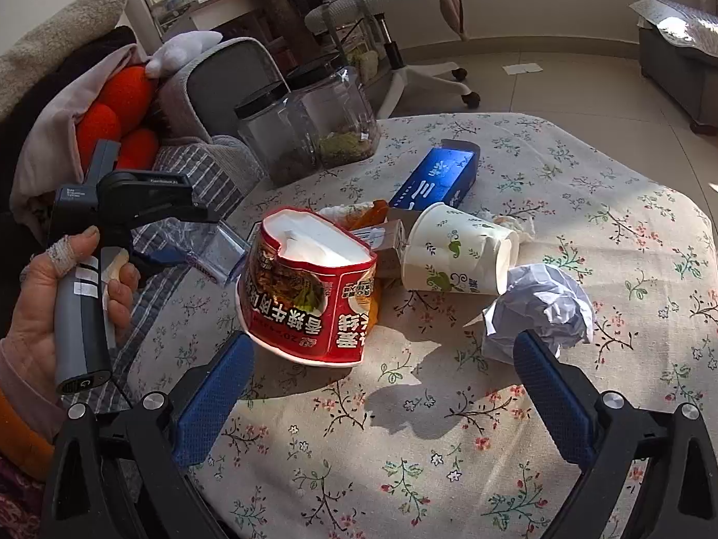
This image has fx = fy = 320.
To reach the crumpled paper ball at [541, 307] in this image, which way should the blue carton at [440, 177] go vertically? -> down
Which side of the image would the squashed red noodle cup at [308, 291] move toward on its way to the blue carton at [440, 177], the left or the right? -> right
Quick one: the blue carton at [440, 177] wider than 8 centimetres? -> no
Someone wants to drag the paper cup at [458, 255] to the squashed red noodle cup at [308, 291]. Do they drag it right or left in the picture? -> left
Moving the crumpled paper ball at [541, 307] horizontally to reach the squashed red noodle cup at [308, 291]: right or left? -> left
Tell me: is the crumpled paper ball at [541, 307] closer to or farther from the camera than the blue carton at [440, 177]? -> closer
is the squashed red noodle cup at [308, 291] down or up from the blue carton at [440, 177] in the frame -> down
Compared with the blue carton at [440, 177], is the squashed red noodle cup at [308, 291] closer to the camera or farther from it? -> closer
